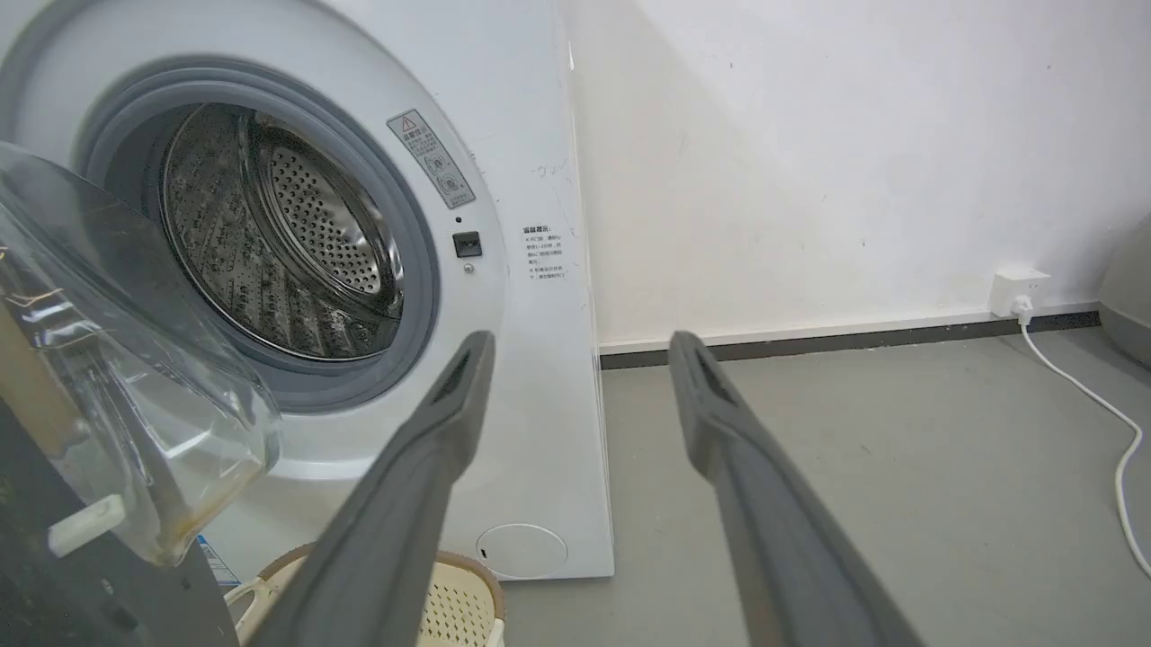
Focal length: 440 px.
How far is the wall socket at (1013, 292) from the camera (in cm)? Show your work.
True size ≈ 11.4 cm
Opposite edges: (990, 292), (1044, 292)
Size in the image = 1044 - 990 = 54 px
Distance = focal length · true size / size in the image = 440 · 11.4 / 54 = 92.9 cm
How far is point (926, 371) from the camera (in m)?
0.895
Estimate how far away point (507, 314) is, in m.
0.406
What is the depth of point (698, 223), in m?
0.848
